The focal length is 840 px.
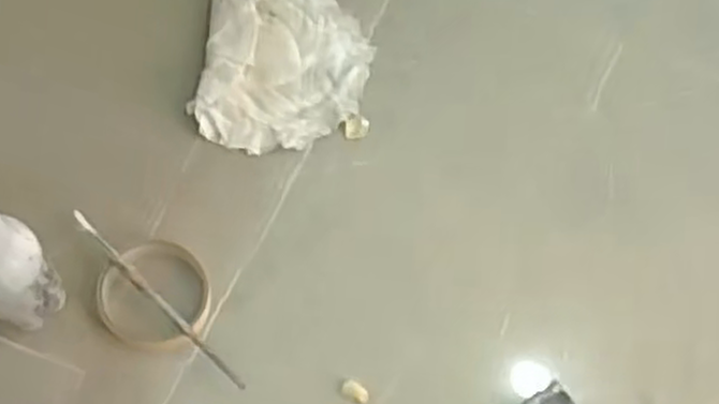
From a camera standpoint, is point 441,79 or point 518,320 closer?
point 518,320

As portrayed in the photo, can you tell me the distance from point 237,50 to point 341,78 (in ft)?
0.308

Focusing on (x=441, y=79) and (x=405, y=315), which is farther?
(x=441, y=79)

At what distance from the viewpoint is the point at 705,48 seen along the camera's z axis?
0.802 m

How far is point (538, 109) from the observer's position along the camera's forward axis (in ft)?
2.461

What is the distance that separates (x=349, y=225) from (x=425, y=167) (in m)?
0.085

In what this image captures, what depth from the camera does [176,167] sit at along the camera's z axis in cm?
69.0

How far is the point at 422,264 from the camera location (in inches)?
26.97

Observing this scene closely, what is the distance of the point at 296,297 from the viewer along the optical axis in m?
0.658

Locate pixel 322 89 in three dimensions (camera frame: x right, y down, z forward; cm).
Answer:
(-3.3, -9.8, 73.2)

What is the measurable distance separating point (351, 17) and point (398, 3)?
0.046 m

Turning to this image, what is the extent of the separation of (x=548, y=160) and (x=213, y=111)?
0.952ft

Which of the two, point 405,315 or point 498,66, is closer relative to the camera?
point 405,315

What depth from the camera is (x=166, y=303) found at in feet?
2.045

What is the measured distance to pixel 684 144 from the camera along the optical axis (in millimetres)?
756

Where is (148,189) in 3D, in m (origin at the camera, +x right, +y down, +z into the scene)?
(-0.173, -0.011, 0.678)

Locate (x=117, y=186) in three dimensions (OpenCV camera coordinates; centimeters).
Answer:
(-19.7, -1.2, 67.1)

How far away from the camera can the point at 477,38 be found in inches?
30.07

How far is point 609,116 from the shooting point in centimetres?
75.9

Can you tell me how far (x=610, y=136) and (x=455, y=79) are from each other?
0.474 feet

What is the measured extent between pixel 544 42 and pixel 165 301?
0.412m
